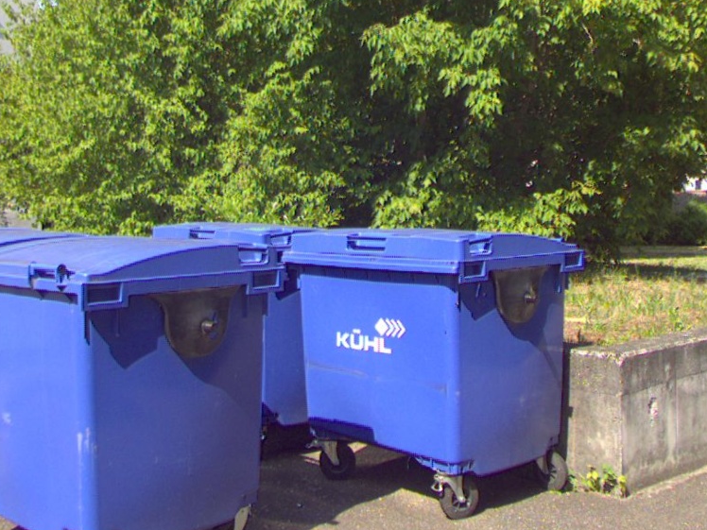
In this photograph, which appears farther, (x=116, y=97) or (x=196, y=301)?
(x=116, y=97)

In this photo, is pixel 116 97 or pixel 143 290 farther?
pixel 116 97

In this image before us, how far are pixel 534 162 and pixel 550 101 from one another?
1.07 metres

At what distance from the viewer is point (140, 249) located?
137 inches

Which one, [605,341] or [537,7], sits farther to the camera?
[537,7]

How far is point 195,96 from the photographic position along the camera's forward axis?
9.66 m

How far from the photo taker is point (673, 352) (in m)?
5.36

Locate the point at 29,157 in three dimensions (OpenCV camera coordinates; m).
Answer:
(-4.02, -1.28, 11.23)

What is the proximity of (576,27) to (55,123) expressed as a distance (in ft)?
19.2

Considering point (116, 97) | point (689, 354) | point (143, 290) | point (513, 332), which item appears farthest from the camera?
point (116, 97)

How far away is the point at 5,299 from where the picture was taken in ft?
12.1

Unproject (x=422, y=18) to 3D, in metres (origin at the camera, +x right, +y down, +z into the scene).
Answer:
(0.65, -2.28, 9.03)

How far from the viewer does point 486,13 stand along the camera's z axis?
8.91 meters

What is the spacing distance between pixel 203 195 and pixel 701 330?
5.01 metres

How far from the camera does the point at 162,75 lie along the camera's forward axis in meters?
9.43

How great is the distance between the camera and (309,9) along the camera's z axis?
816 centimetres

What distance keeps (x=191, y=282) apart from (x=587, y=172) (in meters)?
7.28

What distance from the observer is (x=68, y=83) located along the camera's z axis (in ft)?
31.0

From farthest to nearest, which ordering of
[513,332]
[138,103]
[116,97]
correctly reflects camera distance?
[138,103] > [116,97] > [513,332]

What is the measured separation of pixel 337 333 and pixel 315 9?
407cm

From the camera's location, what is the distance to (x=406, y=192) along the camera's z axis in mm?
9428

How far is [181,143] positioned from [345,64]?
6.38ft

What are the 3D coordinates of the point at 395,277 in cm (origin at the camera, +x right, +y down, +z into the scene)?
(20, 6, 465)
